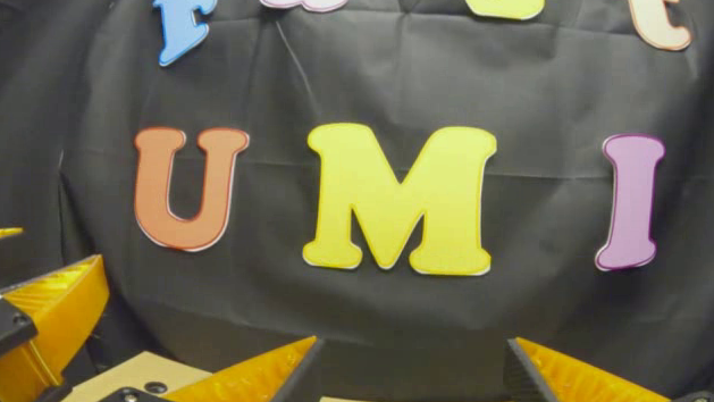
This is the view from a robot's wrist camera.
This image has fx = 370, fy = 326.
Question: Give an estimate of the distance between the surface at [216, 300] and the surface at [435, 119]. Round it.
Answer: Just about 48 centimeters.

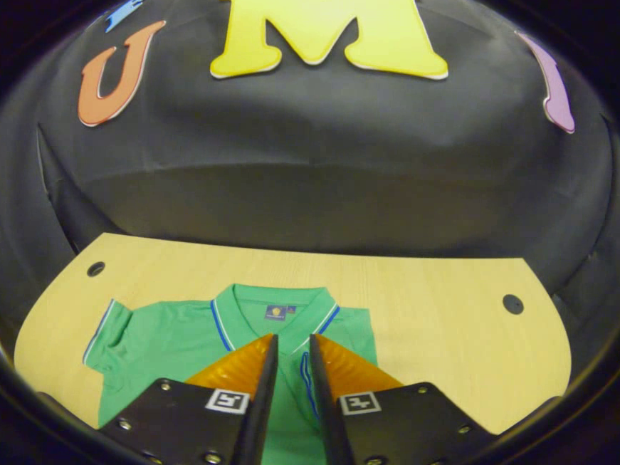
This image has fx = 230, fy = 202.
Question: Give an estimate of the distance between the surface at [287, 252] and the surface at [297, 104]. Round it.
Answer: Just about 27 centimeters.

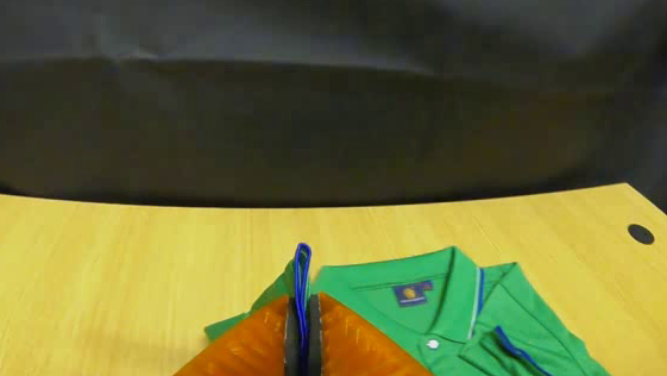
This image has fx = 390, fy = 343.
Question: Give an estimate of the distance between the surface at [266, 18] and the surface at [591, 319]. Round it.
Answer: Just about 42 centimeters.

